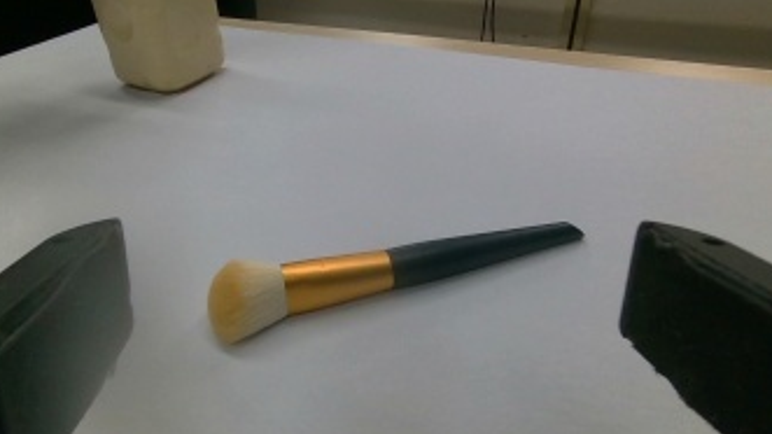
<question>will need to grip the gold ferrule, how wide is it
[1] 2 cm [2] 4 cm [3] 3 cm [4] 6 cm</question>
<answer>1</answer>
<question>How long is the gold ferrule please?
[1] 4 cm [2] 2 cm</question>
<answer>1</answer>
